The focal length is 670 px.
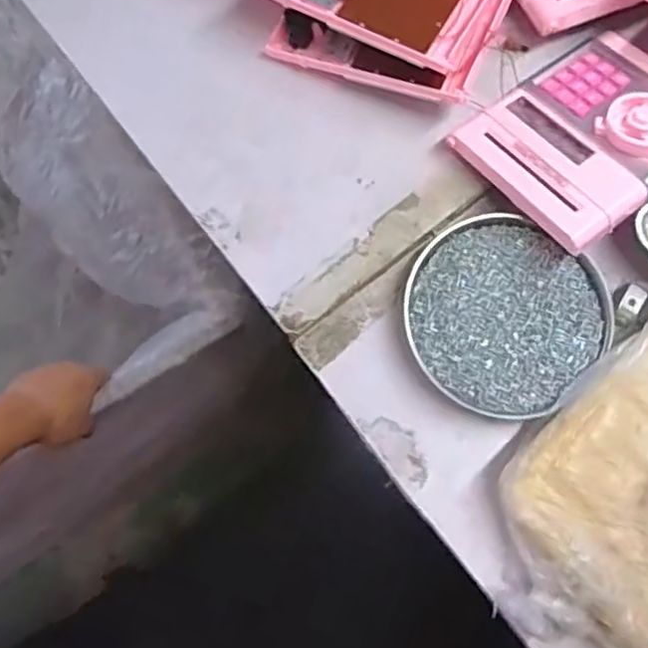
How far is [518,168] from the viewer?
0.441m

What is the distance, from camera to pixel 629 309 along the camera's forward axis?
17.42 inches

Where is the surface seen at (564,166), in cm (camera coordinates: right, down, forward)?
(16.5, -10.8, 43.1)

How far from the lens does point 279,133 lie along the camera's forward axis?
51.0 cm

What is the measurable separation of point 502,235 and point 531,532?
0.191m

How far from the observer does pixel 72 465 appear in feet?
2.672

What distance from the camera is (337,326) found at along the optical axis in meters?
0.469

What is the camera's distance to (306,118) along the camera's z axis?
510 mm

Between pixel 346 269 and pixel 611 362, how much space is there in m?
0.185

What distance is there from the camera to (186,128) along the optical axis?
517mm

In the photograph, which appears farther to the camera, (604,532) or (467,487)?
(467,487)

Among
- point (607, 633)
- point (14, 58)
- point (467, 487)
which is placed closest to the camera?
point (607, 633)

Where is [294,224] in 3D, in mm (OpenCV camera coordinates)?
(-19, -75, 484)

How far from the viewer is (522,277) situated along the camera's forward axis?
1.480 ft

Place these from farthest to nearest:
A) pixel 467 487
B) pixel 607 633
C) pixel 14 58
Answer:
pixel 14 58 > pixel 467 487 > pixel 607 633

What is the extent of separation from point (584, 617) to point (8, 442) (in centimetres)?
43.4

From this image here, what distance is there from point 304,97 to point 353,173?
0.080 meters

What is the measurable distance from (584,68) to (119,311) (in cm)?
85.5

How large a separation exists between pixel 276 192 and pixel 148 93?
0.135 m

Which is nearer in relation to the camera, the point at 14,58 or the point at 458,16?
the point at 458,16

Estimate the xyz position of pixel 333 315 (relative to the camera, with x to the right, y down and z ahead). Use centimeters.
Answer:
(1.0, -0.9, 47.0)

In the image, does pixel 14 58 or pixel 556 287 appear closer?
pixel 556 287

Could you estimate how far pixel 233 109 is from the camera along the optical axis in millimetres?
519
